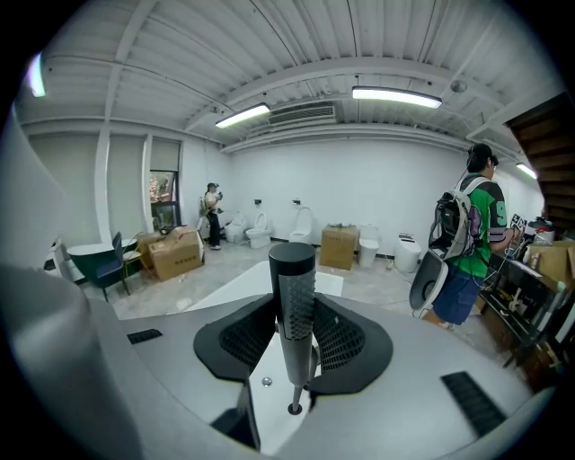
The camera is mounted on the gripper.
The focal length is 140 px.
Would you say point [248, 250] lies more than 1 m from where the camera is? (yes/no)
Yes.
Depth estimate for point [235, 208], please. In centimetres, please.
403.6 cm.
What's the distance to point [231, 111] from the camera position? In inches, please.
75.7 in.
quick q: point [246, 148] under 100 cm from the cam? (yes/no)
No.
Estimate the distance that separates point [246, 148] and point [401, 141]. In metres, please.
3.763 m.
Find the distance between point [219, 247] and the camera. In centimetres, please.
294.2 cm.
